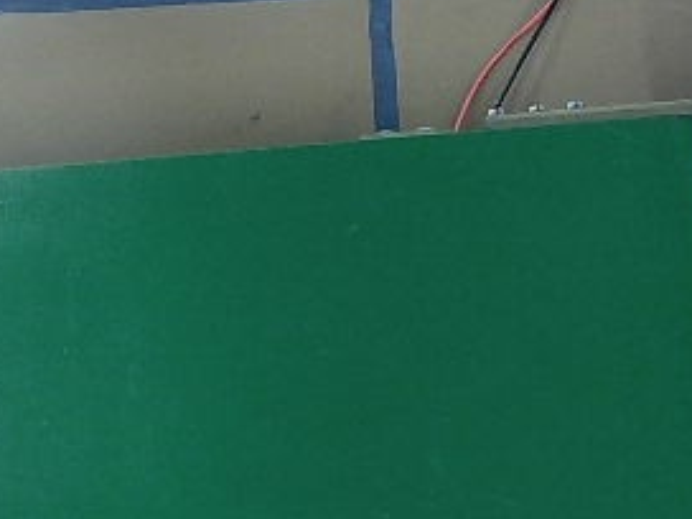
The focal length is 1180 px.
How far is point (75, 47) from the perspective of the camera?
0.503 meters

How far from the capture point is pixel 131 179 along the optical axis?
42.0 centimetres

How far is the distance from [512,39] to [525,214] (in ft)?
0.376

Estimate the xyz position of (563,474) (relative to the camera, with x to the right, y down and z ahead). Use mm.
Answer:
(75, 74, 404)

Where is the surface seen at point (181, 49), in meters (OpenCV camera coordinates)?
(-0.069, -0.089, 0.502)

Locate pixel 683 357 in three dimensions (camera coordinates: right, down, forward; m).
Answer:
(0.117, 0.034, 0.411)

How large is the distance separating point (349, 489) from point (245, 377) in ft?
0.173

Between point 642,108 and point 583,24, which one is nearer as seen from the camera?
point 642,108

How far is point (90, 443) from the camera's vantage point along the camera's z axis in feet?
1.337

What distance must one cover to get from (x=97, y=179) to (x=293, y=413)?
0.354 ft

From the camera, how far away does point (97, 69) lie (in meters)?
0.501

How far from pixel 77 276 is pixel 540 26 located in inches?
8.76

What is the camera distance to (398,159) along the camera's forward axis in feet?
1.377

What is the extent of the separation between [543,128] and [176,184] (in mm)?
131

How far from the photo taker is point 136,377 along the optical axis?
0.411 meters

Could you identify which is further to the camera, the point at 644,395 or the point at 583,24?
the point at 583,24

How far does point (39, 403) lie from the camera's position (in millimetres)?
410

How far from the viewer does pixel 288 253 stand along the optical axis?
1.367 ft

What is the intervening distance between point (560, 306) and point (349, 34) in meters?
0.161

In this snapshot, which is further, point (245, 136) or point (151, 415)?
point (245, 136)

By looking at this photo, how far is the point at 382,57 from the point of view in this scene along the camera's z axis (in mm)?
501
